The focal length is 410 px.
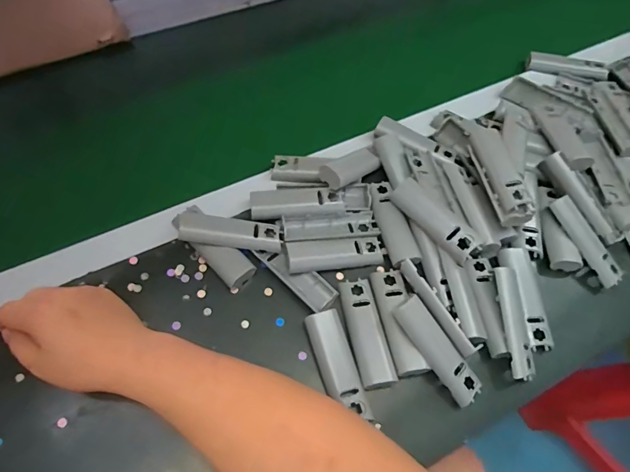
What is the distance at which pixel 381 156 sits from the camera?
491 mm

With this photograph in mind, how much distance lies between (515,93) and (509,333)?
1.140 ft

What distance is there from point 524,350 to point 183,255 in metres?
0.344

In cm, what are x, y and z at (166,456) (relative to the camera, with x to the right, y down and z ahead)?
(-12.8, 18.9, 34.7)

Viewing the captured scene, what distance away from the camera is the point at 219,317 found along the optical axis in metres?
0.402

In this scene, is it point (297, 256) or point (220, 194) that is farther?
point (220, 194)

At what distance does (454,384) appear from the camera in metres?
0.385

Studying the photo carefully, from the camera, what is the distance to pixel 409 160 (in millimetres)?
490

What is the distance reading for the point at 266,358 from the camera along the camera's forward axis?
393 mm

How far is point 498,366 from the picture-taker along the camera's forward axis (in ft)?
1.355

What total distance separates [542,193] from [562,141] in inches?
3.17

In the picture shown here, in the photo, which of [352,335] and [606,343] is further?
[606,343]

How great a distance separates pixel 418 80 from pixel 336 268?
1622 millimetres

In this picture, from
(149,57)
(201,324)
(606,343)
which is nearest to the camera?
(201,324)

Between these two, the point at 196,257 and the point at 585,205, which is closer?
the point at 196,257

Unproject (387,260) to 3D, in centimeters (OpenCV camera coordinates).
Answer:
(7.5, 2.6, 44.8)

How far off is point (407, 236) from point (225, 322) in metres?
0.215

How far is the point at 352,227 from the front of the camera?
1.524ft

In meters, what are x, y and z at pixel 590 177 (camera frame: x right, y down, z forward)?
(0.322, -0.069, 0.512)

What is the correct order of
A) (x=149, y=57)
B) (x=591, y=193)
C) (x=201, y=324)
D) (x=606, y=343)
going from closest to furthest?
1. (x=201, y=324)
2. (x=606, y=343)
3. (x=591, y=193)
4. (x=149, y=57)

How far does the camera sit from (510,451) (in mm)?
1086

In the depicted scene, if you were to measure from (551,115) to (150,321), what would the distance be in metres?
0.540

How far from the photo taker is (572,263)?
0.463 metres
